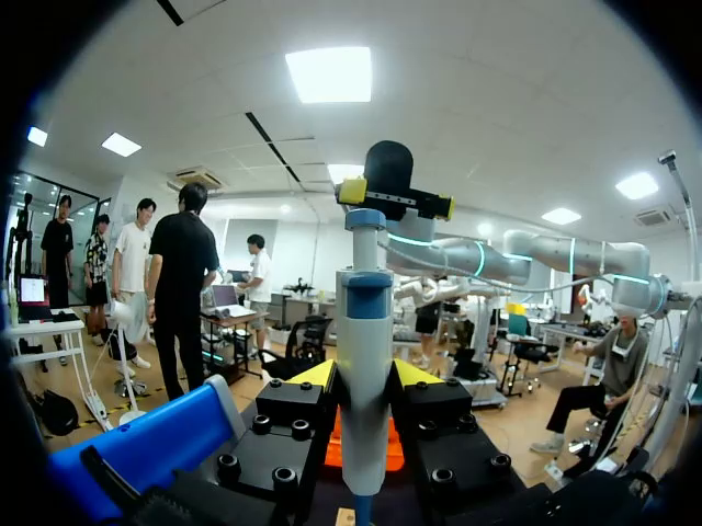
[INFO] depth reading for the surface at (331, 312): 14 feet
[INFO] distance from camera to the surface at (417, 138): 7 feet
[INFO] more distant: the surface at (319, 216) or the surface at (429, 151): the surface at (319, 216)
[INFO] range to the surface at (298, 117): 6 feet
